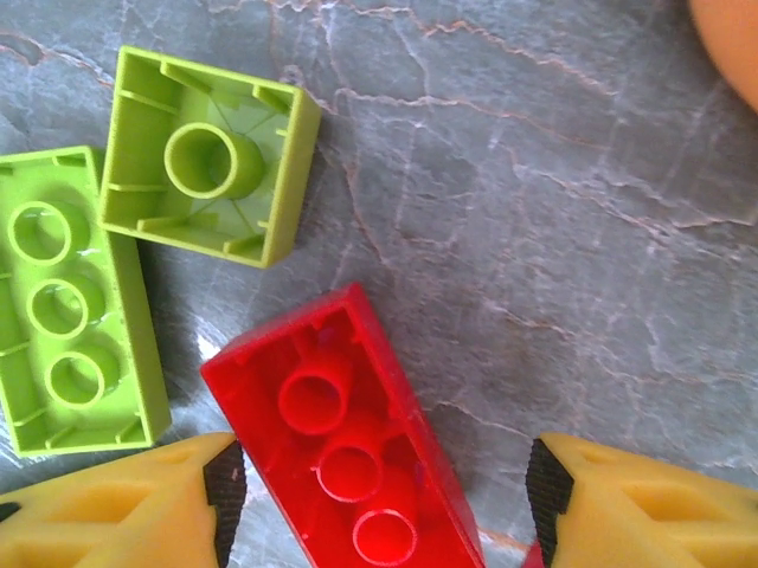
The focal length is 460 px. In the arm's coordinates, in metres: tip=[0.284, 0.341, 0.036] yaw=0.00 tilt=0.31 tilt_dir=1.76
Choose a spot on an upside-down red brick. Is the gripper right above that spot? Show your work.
Upside-down red brick: at (344, 444)
Spot straight below the gripper: (385, 454)
Offset right in the picture ≈ -0.008 m
Offset up in the picture ≈ 0.004 m
Picture right, in the arm's axes = (cos(yaw), sin(yaw)) = (cos(0.00), sin(0.00)) = (1.000, 0.000)
Picture up, in the arm's axes = (-sin(yaw), cos(yaw)) = (0.000, 1.000)
Move = offset right * picture right + offset up * picture up = -0.008 * (1.000, 0.000) + 0.004 * (0.000, 1.000) = (-0.008, 0.004) m
Goal = tip + move = (0.284, 0.341) + (-0.008, 0.004) = (0.276, 0.345) m
Distance to move = sqrt((-0.008)^2 + 0.004^2) = 0.009 m
Lined up (within 0.02 m)? 0.009 < 0.02, so yes
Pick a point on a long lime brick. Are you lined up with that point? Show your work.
Long lime brick: at (71, 303)
Spot straight below the gripper: (385, 454)
Offset right in the picture ≈ -0.069 m
Offset up in the picture ≈ 0.029 m
Picture right, in the arm's axes = (cos(yaw), sin(yaw)) = (cos(0.00), sin(0.00)) = (1.000, 0.000)
Picture up, in the arm's axes = (-sin(yaw), cos(yaw)) = (0.000, 1.000)
Move = offset right * picture right + offset up * picture up = -0.069 * (1.000, 0.000) + 0.029 * (0.000, 1.000) = (-0.069, 0.029) m
Goal = tip + move = (0.284, 0.341) + (-0.069, 0.029) = (0.215, 0.370) m
Distance to move = sqrt((-0.069)^2 + 0.029^2) = 0.075 m
Lined up (within 0.02 m)? 0.075 >= 0.02, so no
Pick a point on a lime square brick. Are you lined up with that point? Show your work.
Lime square brick: at (210, 172)
Spot straight below the gripper: (385, 454)
Offset right in the picture ≈ -0.036 m
Offset up in the picture ≈ 0.057 m
Picture right, in the arm's axes = (cos(yaw), sin(yaw)) = (cos(0.00), sin(0.00)) = (1.000, 0.000)
Picture up, in the arm's axes = (-sin(yaw), cos(yaw)) = (0.000, 1.000)
Move = offset right * picture right + offset up * picture up = -0.036 * (1.000, 0.000) + 0.057 * (0.000, 1.000) = (-0.036, 0.057) m
Goal = tip + move = (0.284, 0.341) + (-0.036, 0.057) = (0.248, 0.398) m
Distance to move = sqrt((-0.036)^2 + 0.057^2) = 0.067 m
Lined up (within 0.02 m)? 0.067 >= 0.02, so no
